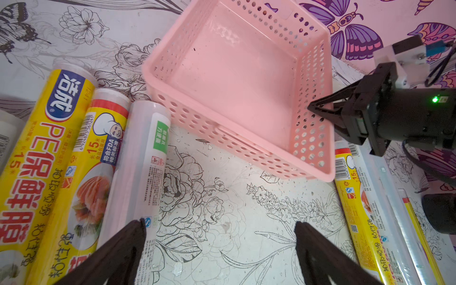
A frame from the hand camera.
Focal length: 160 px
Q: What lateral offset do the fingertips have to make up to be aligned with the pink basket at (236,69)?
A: About 3.0 centimetres to the right, I think.
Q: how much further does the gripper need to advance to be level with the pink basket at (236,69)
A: 27.2 centimetres in the pointing direction.
